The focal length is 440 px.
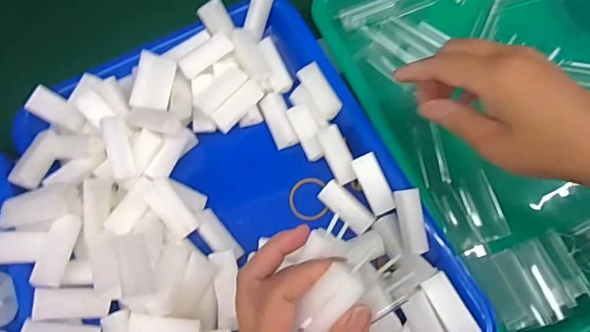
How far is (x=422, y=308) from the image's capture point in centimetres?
30.3

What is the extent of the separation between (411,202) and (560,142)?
109 mm

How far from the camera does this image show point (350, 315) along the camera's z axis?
0.218 meters

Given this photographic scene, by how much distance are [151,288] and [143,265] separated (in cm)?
1.9

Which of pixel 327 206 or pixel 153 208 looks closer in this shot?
pixel 153 208

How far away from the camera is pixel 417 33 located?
384 millimetres

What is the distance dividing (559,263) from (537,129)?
14.4cm

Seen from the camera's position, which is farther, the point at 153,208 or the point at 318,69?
the point at 318,69

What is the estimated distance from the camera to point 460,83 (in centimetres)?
26.8

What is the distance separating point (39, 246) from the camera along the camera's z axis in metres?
0.295

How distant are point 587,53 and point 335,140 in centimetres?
26.0

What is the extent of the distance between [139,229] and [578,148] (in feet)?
0.902

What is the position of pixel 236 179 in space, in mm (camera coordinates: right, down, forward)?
(-48, 11, 363)

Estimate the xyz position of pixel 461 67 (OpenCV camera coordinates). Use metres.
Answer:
(0.100, -0.059, 0.268)

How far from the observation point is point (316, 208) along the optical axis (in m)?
0.350

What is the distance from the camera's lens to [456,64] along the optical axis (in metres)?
0.271

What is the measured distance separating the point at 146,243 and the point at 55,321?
2.97 inches

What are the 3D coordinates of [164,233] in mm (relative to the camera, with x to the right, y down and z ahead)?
(-94, 49, 320)

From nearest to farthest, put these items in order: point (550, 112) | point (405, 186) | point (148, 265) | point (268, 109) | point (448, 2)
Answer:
point (550, 112) < point (148, 265) < point (405, 186) < point (268, 109) < point (448, 2)

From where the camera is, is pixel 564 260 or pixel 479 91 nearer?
pixel 479 91

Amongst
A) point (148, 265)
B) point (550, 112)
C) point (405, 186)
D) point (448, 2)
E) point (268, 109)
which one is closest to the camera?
point (550, 112)

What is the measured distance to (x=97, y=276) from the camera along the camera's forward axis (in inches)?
11.26

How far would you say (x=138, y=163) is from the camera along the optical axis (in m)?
0.325
